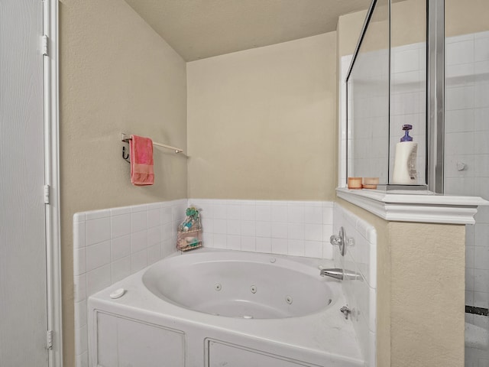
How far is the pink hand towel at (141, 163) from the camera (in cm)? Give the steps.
Edges: (140, 136), (142, 185)
Actual size ≈ 33.9 cm
Apparent size = √((142 − 140)² + (185 − 136)²) = 49 px
Focal length ≈ 210 px
Distance from the camera = focal length × actual size / apparent size = 210 × 33.9 / 49 = 145.3 cm
